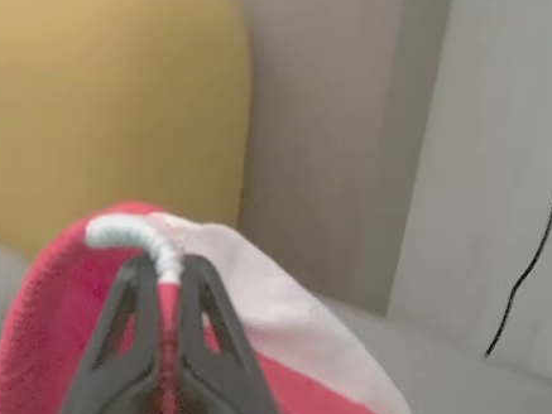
1. the depth at the spot at pixel (277, 208) (millimetres)? Digits only.
963
2. Need depth of the spot at pixel (30, 95) from the camera. Answer in millimetres. Digits only.
699
3. Now find how far the spot at pixel (546, 107) is from the spot at pixel (469, 239). Answer in millimetres. Digits only.
242
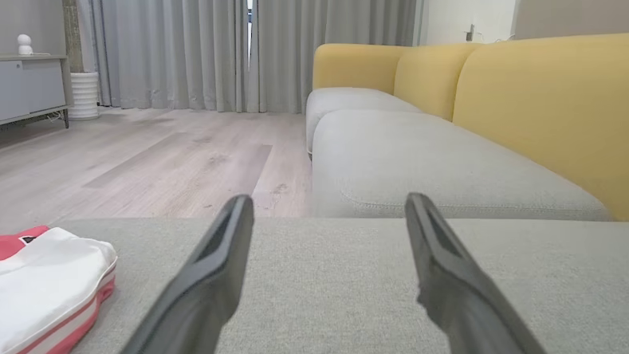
4. the depth at the spot at pixel (346, 288) (millimetres)? Digits only.
353
5. Need depth of the spot at pixel (496, 192) from the camera. Answer in millimetres. Digits only.
732
6. Now find how far the spot at pixel (383, 19) is from the spot at pixel (602, 90). Answer in millimetres. Digits only.
2993
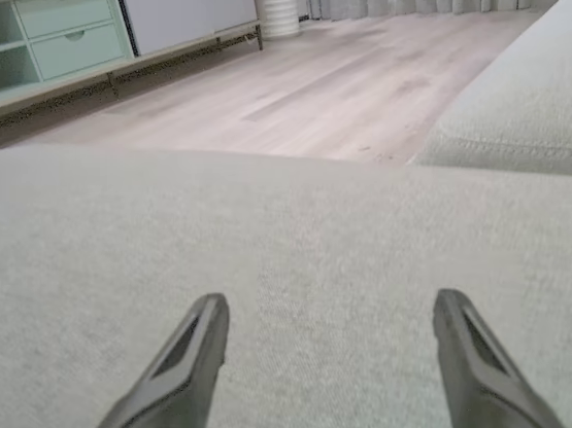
7. the depth at the low cabinet located at (74, 31) (millimetres)? Digits only.
2114
8. Need depth of the spot at pixel (174, 141) from the camera. Answer in millimetres. Digits only.
1732
9. Now find how far the spot at pixel (99, 101) is from the low cabinet located at (74, 31). Answer in millimetres. Digits only.
394
